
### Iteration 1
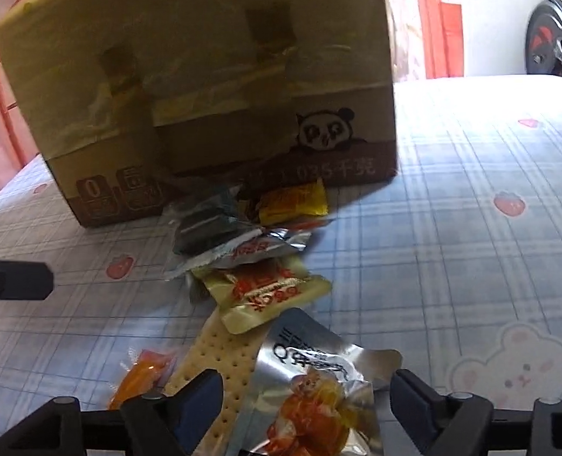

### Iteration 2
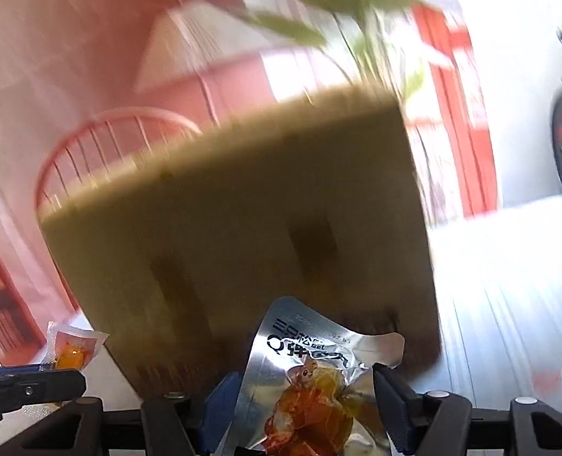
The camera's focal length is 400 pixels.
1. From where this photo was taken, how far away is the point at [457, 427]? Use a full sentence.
From where the picture was taken, the point at [457, 427] is about 6.9 cm away.
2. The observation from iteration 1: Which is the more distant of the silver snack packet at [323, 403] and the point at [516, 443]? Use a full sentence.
Comparing the silver snack packet at [323, 403] with the point at [516, 443], the object at greater depth is the silver snack packet at [323, 403].
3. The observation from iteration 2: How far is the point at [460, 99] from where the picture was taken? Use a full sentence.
The point at [460, 99] has a depth from the camera of 66.4 cm.
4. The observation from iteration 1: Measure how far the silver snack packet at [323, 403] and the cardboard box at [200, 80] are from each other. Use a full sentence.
In the real scene, the silver snack packet at [323, 403] and the cardboard box at [200, 80] are separated by 22.1 cm, point to point.
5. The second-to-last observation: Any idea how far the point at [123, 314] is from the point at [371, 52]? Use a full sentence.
From the point at [123, 314] to the point at [371, 52] it is 23.8 cm.
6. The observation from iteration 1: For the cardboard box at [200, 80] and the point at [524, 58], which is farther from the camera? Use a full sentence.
Of the cardboard box at [200, 80] and the point at [524, 58], the camera is farther from the point at [524, 58].
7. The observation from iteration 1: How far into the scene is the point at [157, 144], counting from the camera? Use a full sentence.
The camera is separated from the point at [157, 144] by 29.2 cm.
